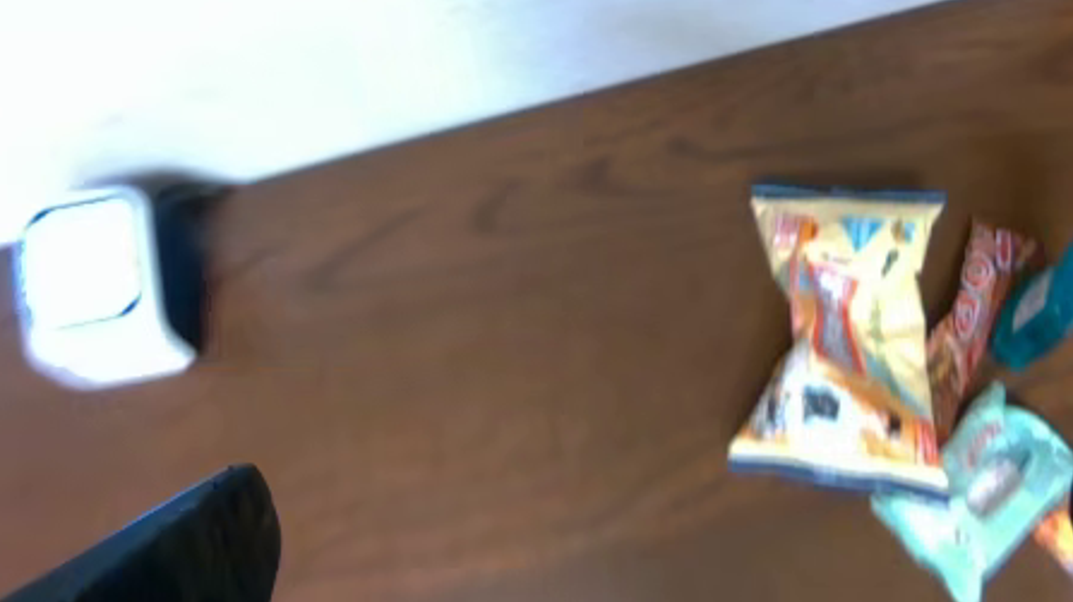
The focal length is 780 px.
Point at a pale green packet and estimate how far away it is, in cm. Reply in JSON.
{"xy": [1009, 461], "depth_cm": 49.5}
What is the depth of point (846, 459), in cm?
48.9
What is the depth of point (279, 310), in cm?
58.8
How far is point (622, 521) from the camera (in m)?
0.516
